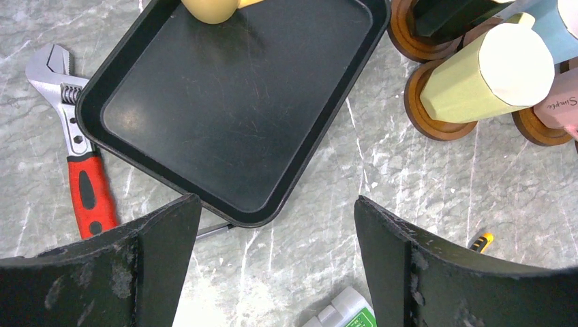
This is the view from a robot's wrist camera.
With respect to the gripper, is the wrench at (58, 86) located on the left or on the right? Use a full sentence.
Measured against the claw, the wrench at (58, 86) lies left.
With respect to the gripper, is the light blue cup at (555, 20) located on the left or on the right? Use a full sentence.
Measured against the claw, the light blue cup at (555, 20) lies right.
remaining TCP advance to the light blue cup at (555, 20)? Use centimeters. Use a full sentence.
The forward offset of the light blue cup at (555, 20) from the gripper's fingertips along the gripper's axis is 22.5 cm.
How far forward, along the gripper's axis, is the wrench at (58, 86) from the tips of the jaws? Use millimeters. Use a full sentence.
Ignoring sideways offset, the wrench at (58, 86) is ahead of the fingertips along the approach axis by 173 mm.
